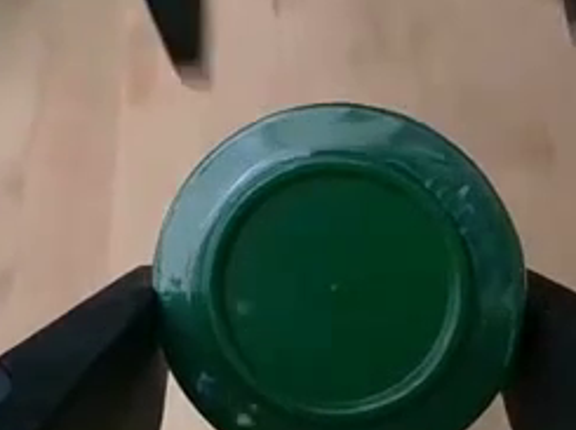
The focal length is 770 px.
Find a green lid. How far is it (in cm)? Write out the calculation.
Pixel: (342, 278)
Endpoints: (155, 259), (519, 320)
Span in the image = √((519 − 155)² + (320 − 259)²) = 369 px
True span ≈ 4.4 cm
Distance = focal length × true span ÷ span in the image = 770 × 4.4 ÷ 369 = 9.2 cm
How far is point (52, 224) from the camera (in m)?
0.348
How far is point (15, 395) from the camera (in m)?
0.068
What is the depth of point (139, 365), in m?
0.081
